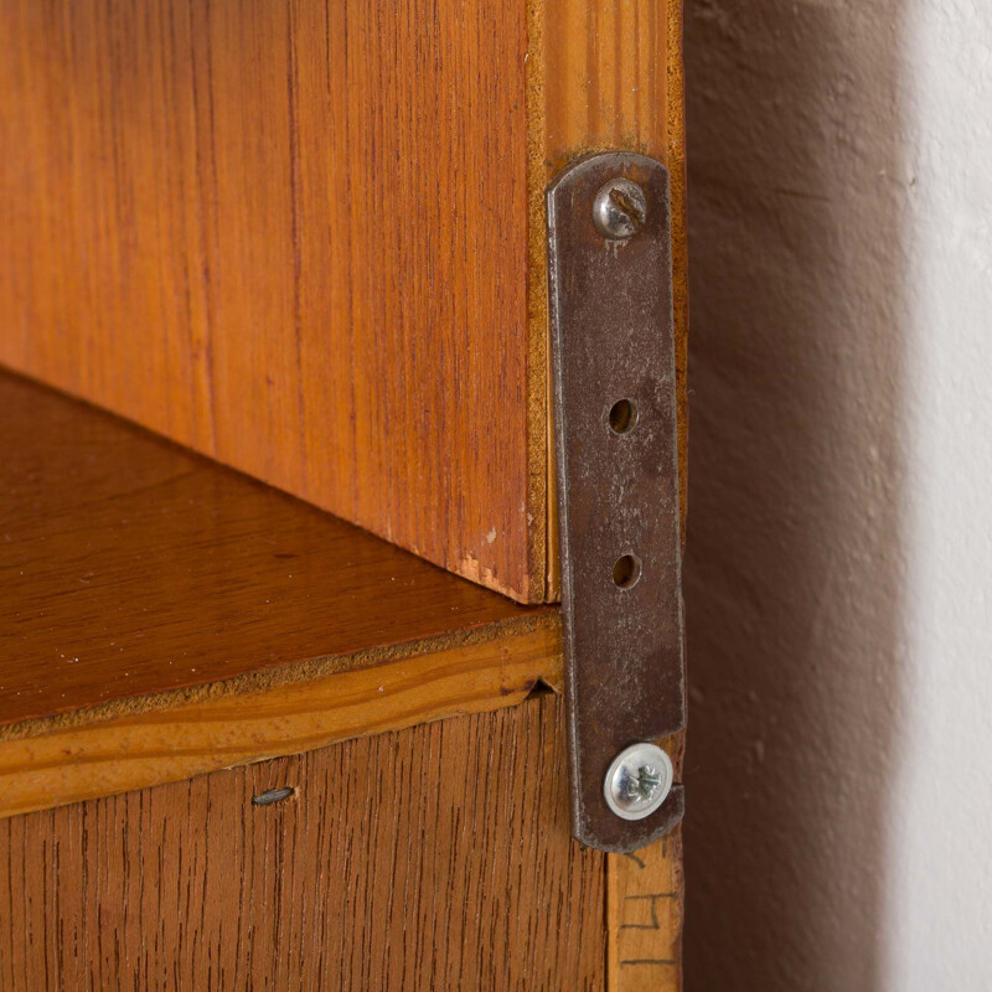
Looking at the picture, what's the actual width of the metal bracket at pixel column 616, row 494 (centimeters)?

1.4 centimeters wide.

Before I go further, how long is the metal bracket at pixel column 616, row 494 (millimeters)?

around 84 millimeters

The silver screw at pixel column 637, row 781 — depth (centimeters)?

I'd estimate 25.1 centimeters.

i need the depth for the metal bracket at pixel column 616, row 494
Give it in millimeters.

Its depth is about 245 millimeters.

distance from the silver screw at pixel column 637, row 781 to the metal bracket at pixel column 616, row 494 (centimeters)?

Close to 3.6 centimeters.

